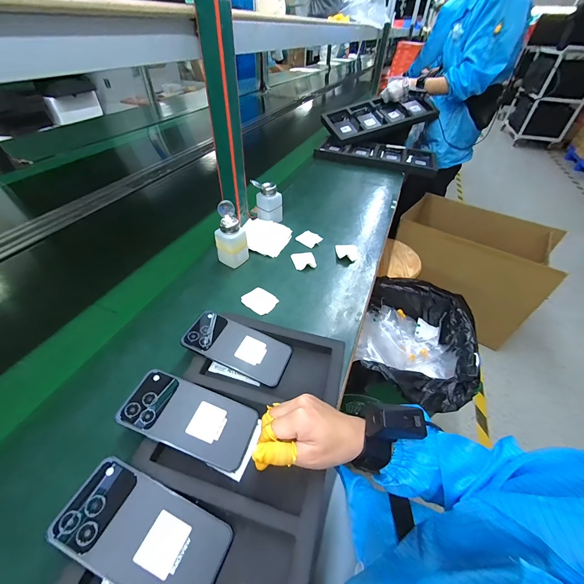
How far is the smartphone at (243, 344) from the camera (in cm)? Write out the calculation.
Edge pixels: (190, 326), (284, 370)
True size across the view ≈ 16.4 cm
Size in the image = √((284 − 190)² + (370 − 326)²) = 104 px
Focal length ≈ 280 px
Depth = focal length × true size ÷ size in the image = 280 × 16.4 ÷ 104 = 44.2 cm
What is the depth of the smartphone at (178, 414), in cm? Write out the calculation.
Edge pixels: (132, 393), (247, 445)
True size across the view ≈ 16.2 cm
Size in the image = √((247 − 132)² + (445 − 393)²) = 126 px
Depth = focal length × true size ÷ size in the image = 280 × 16.2 ÷ 126 = 36.0 cm
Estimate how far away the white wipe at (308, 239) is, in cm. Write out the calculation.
Edge pixels: (295, 238), (322, 239)
True size across the view ≈ 7.0 cm
Size in the image = √((322 − 295)² + (239 − 238)²) = 27 px
Depth = focal length × true size ÷ size in the image = 280 × 7.0 ÷ 27 = 72.6 cm
